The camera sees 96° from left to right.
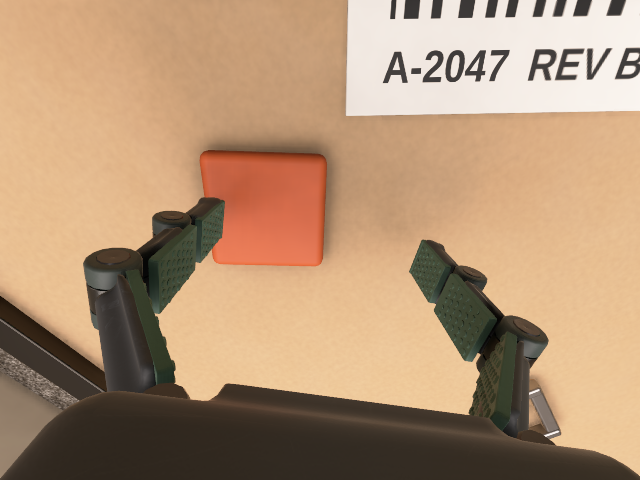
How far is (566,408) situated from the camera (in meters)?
0.305

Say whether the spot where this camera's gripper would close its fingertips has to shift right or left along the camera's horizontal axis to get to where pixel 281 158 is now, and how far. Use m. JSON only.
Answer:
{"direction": "left", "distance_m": 0.026}

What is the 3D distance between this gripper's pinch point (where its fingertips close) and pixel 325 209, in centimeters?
4.5

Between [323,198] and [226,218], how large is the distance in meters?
0.067

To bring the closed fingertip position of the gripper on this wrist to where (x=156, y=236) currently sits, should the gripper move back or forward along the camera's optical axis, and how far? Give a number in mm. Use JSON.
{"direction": "back", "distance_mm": 54}

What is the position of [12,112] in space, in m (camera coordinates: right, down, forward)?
(-0.192, -0.079, 0.179)

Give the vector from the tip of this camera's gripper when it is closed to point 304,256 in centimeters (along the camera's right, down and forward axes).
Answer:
(-1.3, 1.0, 3.8)

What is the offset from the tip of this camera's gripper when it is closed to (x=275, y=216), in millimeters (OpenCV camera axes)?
(-32, -18, 25)

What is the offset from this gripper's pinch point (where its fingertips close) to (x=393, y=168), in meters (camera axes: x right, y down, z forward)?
(0.049, -0.051, 0.026)

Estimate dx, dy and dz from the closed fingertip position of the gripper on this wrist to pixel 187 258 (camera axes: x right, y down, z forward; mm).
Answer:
(-60, 6, -44)

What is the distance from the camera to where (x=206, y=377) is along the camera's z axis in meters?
0.278

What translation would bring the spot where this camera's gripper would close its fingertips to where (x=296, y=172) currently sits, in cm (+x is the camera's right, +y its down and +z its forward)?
(-1.7, -4.5, 1.2)

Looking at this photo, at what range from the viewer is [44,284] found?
23.1cm

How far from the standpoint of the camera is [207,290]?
9.28 inches

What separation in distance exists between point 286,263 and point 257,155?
0.257 feet

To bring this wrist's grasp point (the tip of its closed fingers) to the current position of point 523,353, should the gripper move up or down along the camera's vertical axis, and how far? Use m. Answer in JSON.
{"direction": "down", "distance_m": 0.036}

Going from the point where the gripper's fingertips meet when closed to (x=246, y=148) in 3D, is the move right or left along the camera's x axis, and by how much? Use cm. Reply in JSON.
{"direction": "left", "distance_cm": 5.0}

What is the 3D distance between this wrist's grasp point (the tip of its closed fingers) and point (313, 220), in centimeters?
3.1

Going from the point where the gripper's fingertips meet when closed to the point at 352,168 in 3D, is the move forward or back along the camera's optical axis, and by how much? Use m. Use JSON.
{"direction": "forward", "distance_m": 0.026}

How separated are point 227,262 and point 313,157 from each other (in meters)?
0.098
